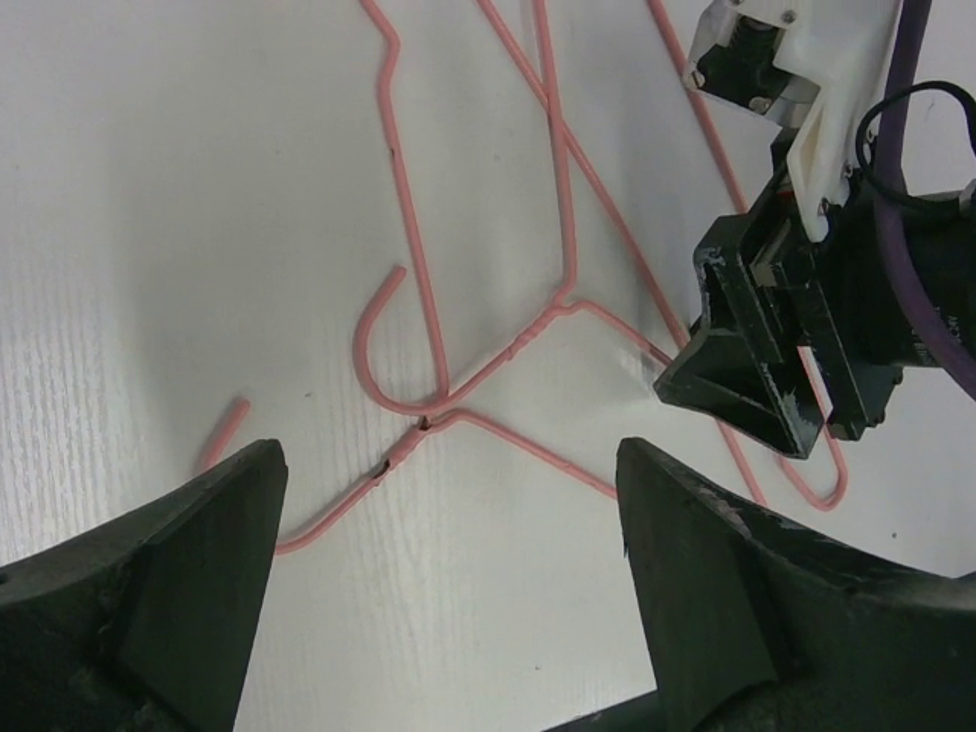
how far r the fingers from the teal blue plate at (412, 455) No teal blue plate in view, so I can't say.
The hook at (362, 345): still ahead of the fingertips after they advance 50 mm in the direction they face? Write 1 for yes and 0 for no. 1
